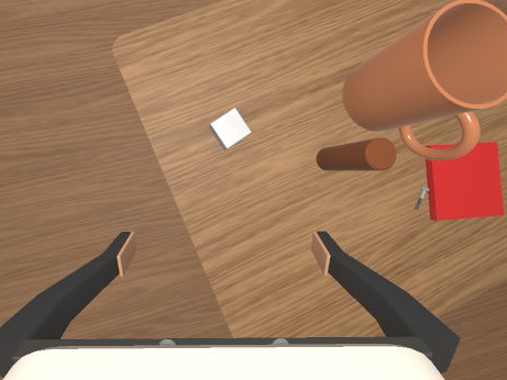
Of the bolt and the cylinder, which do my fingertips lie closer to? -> It's the cylinder that's closer.
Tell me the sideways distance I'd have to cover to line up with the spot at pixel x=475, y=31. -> Looks like 196 millimeters right.
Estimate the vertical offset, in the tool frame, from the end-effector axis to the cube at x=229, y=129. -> Approximately 47 millimeters up.
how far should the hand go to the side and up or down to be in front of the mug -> Go 205 millimeters right and 103 millimeters up.
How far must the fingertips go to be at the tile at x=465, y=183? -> About 288 millimeters straight-line.
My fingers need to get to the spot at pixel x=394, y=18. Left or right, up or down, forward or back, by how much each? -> About 189 millimeters right, 155 millimeters up and 186 millimeters forward.
